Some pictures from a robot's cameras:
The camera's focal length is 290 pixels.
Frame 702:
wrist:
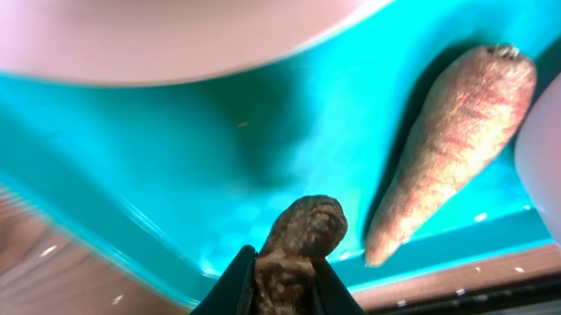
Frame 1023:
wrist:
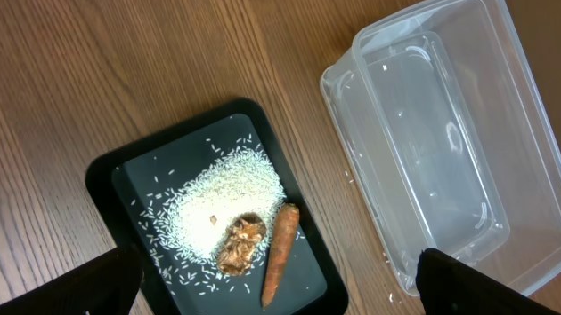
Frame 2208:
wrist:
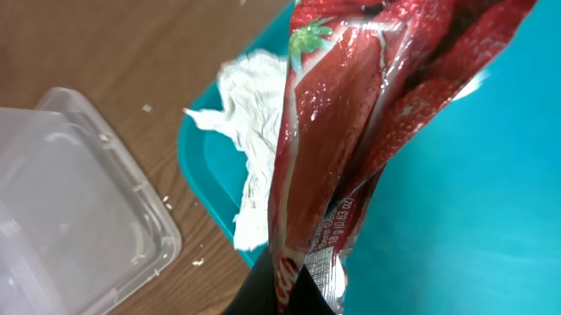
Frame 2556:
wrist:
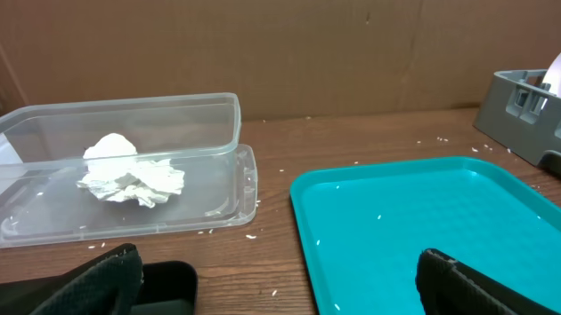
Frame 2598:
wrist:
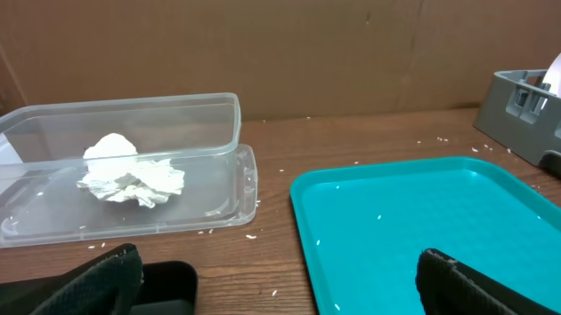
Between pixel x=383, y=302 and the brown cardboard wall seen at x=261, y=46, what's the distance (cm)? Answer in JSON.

{"value_cm": 45.9}

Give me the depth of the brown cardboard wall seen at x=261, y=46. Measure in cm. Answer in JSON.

{"value_cm": 54.0}

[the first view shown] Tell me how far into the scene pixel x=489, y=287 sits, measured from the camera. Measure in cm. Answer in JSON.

{"value_cm": 23.1}

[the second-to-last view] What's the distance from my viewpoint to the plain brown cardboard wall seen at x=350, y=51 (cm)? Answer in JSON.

{"value_cm": 55.7}

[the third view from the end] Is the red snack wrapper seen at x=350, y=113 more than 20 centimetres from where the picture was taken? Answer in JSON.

{"value": false}

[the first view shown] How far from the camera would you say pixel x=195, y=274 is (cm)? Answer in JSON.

{"value_cm": 17.0}

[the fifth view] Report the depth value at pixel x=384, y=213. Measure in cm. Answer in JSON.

{"value_cm": 35.3}

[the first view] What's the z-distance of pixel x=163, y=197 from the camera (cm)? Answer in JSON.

{"value_cm": 13.0}

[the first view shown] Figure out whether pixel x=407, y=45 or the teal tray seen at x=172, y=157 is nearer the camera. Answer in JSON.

{"value": "pixel x=407, y=45"}

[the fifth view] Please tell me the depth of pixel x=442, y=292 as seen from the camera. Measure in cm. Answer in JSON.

{"value_cm": 8.2}

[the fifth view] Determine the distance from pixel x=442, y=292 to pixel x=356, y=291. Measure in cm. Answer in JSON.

{"value_cm": 20.2}

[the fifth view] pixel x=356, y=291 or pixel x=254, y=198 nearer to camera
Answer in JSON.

{"value": "pixel x=356, y=291"}

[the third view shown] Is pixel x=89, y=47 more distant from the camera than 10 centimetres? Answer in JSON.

{"value": true}

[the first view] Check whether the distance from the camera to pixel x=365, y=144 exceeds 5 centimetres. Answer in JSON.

{"value": true}

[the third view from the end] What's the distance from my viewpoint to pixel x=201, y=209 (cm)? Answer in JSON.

{"value_cm": 24.9}

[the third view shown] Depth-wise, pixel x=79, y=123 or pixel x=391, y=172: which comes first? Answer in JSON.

{"value": "pixel x=391, y=172"}

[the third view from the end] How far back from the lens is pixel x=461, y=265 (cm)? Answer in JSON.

{"value_cm": 19.2}

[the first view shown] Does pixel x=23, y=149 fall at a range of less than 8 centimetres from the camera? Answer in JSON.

{"value": false}

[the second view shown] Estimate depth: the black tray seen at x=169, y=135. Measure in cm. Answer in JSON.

{"value_cm": 31.7}

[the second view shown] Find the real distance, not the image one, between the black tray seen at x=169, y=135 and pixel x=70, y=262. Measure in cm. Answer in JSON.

{"value_cm": 16.6}

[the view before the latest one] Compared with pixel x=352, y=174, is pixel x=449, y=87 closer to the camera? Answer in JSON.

{"value": false}

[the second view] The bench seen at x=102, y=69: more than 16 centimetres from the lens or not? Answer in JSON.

{"value": true}

